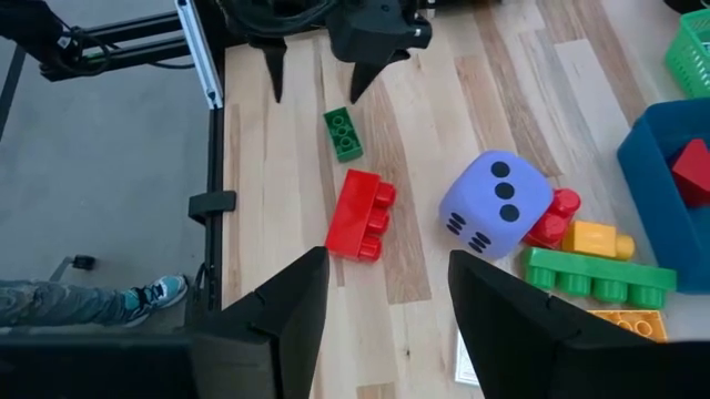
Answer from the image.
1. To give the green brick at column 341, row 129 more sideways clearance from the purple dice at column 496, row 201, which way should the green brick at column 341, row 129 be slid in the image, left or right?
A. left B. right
A
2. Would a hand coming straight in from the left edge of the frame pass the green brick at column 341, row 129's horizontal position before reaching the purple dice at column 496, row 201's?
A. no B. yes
B
